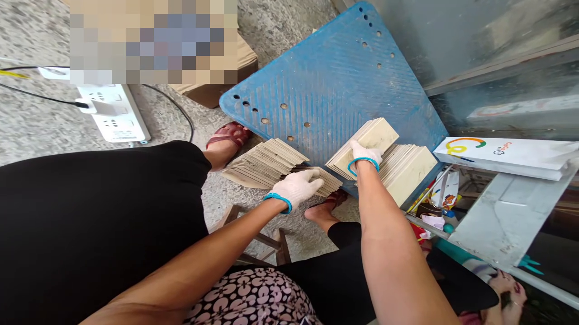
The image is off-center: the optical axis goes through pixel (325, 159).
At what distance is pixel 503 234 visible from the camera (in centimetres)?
45.3

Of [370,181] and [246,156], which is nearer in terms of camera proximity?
[370,181]

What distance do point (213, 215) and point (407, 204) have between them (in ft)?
2.621

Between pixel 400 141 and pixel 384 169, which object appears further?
pixel 400 141

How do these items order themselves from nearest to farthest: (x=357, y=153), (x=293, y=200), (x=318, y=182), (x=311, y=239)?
(x=293, y=200) < (x=318, y=182) < (x=357, y=153) < (x=311, y=239)

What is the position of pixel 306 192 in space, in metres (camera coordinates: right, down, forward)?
(-0.037, 0.086, 0.296)

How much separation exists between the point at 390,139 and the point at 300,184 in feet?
1.160

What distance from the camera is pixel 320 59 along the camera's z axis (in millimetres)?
404

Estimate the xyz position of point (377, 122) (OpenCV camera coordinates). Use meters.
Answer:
(0.157, -0.144, 0.460)

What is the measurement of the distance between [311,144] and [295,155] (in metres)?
0.079

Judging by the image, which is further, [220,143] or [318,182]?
[220,143]

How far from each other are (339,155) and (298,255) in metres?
0.704

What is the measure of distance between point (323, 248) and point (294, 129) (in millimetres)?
810

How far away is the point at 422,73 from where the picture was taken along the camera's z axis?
55.4 centimetres

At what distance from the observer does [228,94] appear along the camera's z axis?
33.9cm

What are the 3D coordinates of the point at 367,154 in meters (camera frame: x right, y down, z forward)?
(0.103, -0.014, 0.373)

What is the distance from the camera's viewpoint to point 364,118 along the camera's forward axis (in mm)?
499

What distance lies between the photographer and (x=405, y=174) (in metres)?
0.458

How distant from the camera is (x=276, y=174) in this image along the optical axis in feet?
1.260

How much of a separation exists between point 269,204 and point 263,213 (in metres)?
0.019

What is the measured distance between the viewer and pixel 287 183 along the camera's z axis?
30.4 cm

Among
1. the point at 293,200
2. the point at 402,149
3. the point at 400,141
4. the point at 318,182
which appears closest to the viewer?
the point at 293,200

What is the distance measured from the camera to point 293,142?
421 millimetres
